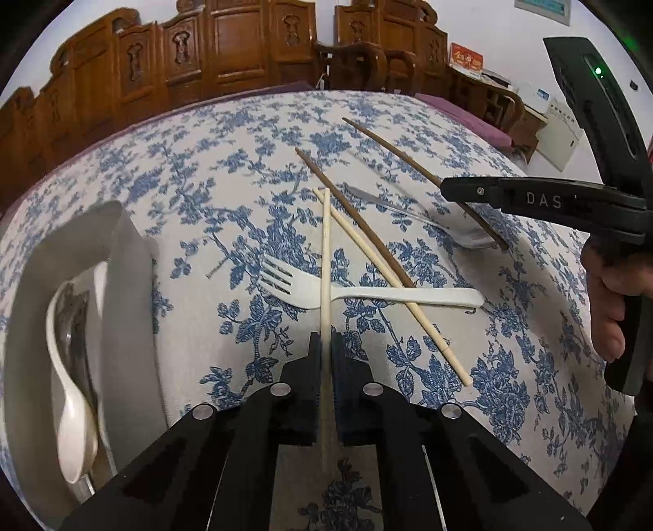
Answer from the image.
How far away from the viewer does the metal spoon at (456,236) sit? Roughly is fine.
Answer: 20cm.
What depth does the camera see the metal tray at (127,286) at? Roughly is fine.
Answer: 11cm.
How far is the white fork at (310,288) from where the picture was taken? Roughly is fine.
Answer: 15cm.
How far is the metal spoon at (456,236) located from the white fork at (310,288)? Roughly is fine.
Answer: 14cm.
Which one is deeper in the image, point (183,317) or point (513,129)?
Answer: Point (513,129).
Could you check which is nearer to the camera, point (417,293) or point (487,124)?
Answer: Point (417,293).
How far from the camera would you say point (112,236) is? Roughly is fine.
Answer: 10cm.
